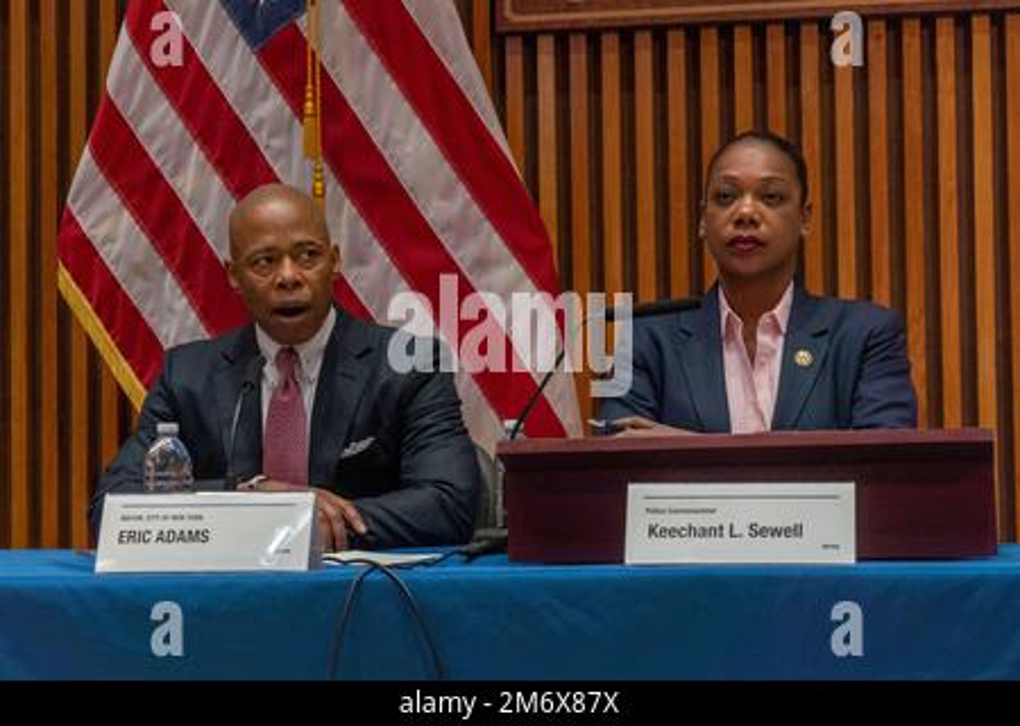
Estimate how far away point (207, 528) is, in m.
4.443
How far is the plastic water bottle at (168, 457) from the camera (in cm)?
599.8
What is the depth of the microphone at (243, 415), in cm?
638.3
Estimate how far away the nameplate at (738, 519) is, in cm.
424.4
